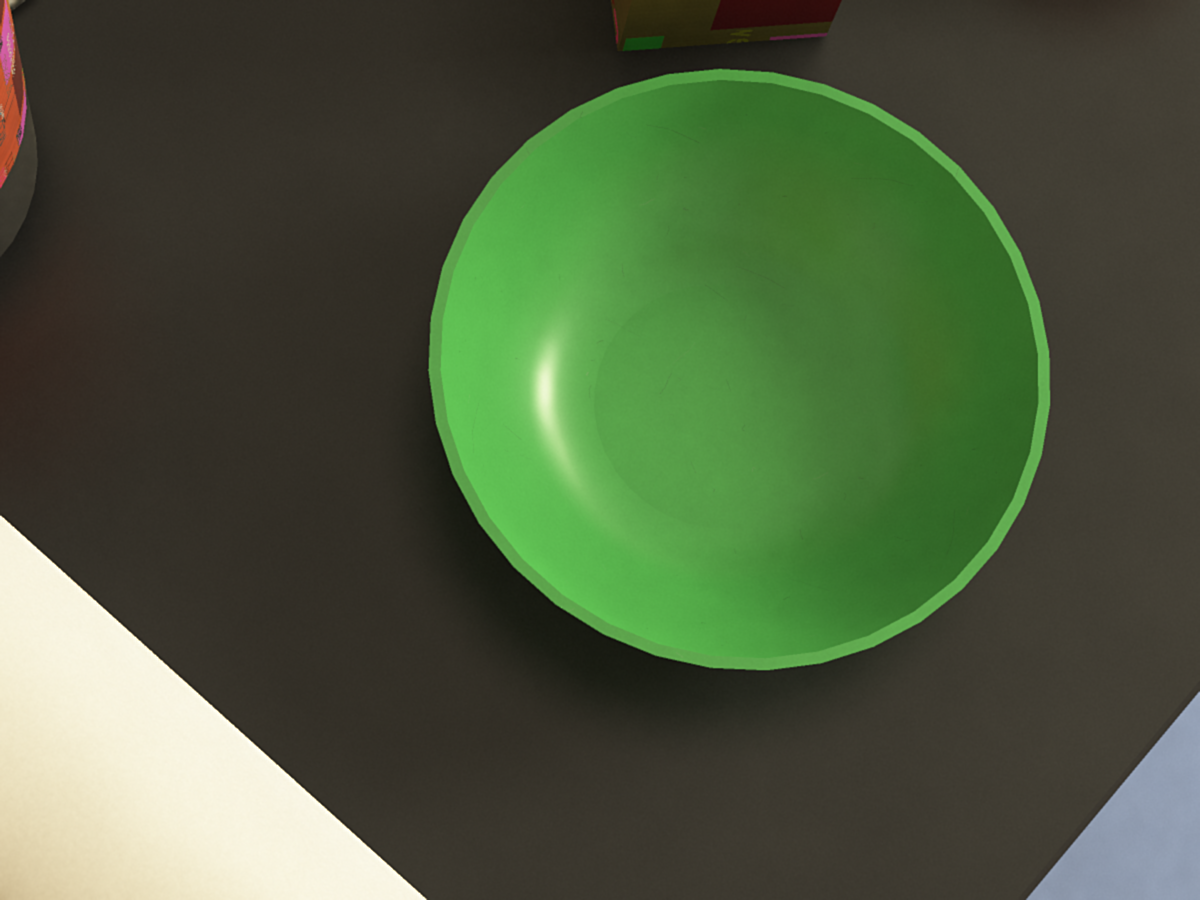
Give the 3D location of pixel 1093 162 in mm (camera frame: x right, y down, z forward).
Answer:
(137, -80, 844)

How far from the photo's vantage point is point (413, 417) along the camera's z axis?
80.4 cm

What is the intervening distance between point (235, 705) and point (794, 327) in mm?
180

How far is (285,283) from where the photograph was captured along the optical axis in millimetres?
811

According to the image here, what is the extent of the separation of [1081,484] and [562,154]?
6.55 inches

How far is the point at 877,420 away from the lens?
81.2 centimetres

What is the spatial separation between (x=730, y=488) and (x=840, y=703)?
0.063m

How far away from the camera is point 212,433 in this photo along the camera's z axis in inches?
31.40

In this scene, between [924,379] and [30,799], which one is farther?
[924,379]

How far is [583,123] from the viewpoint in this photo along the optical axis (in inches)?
30.99

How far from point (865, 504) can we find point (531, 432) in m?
0.090

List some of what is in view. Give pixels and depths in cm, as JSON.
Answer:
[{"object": "bowl", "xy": [739, 369], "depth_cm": 81.3}]

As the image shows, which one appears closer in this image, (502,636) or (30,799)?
(30,799)

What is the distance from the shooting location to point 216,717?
0.442 m

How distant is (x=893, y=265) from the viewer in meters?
0.812

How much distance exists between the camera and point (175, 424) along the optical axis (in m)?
0.797

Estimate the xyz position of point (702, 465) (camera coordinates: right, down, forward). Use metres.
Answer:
(0.027, 0.004, 0.805)
